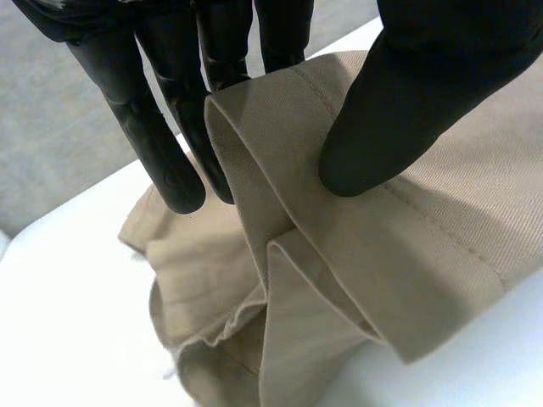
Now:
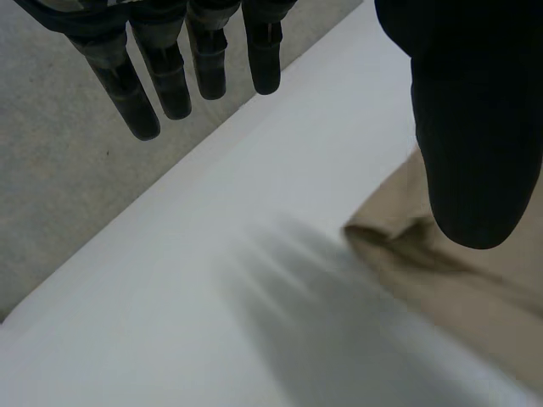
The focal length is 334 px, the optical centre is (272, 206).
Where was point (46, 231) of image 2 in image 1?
[66, 163]
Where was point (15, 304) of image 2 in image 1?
[27, 224]
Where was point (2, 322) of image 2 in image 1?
[13, 237]
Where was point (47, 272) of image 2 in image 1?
[60, 200]
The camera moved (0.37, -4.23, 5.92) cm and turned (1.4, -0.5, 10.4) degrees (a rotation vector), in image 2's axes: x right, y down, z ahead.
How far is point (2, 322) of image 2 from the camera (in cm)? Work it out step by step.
Match in image 1: (13, 237)
Lens distortion: small
Corrected for the turn = (13, 237) rotated by (-1.4, 0.5, -10.4) degrees = (27, 291)
Shift in y = 291 - 322 = -31 px
Pixels from centre = 291 - 206 = 85 px
Depth = (focal length * move down - pixels from centre * move ahead) / shift = (334 * (-4.23) - 85 * 5.92) / (-31) = (-1412.82 - 503.2) / (-31) = -1916.02 / (-31) = 61.8 cm
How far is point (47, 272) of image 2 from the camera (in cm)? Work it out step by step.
Match in image 1: (60, 200)
Lens distortion: small
Corrected for the turn = (60, 200) rotated by (-1.4, 0.5, -10.4) degrees = (67, 246)
Shift in y = 246 - 272 = -26 px
Pixels from centre = 246 - 206 = 40 px
Depth = (focal length * move down - pixels from centre * move ahead) / shift = (334 * (-4.23) - 40 * 5.92) / (-26) = (-1412.82 - 236.8) / (-26) = -1649.62 / (-26) = 63.4 cm
